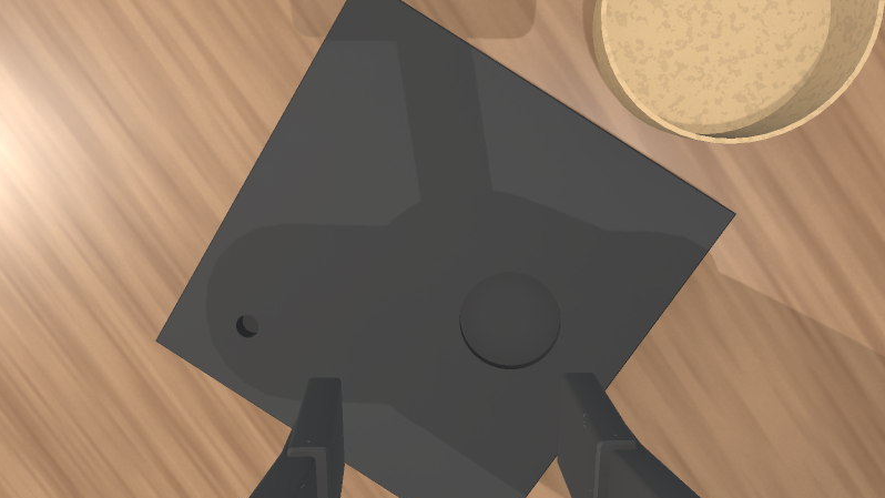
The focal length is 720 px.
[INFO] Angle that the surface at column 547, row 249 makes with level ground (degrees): 0°
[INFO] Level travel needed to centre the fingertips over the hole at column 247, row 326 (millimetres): 65 mm
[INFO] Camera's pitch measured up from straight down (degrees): 11°
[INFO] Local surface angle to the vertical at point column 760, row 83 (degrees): 90°
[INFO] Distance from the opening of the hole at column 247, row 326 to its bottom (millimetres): 5 mm
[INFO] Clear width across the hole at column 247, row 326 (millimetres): 7 mm
